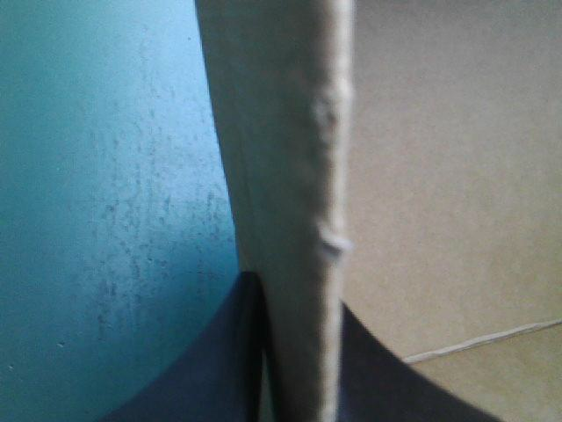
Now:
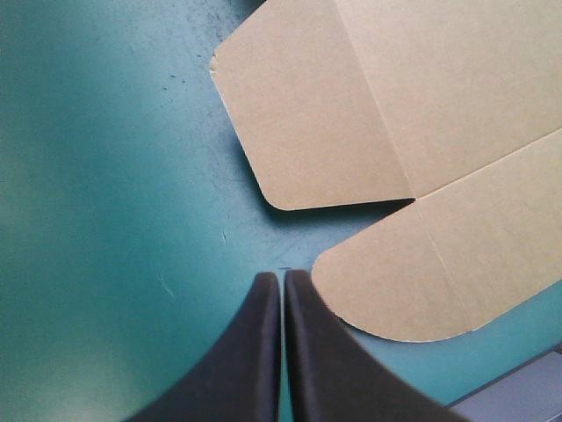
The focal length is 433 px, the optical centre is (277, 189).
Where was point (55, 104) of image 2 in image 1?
out of view
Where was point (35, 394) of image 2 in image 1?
out of view
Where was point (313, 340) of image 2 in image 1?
on the gripper
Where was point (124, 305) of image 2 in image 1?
out of view
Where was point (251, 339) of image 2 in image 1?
on the gripper
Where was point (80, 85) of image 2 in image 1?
out of view
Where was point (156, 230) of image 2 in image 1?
out of view
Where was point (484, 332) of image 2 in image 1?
out of view
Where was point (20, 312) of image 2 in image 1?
out of view
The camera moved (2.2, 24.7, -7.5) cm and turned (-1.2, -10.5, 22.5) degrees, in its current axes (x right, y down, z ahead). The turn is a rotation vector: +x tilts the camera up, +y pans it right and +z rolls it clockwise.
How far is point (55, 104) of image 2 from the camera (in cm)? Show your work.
Match in image 1: out of view, so can't triangulate
Depth by eye ≈ 36.6 cm
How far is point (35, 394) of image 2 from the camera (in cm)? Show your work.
Match in image 1: out of view, so can't triangulate
Depth by eye ≈ 29.6 cm
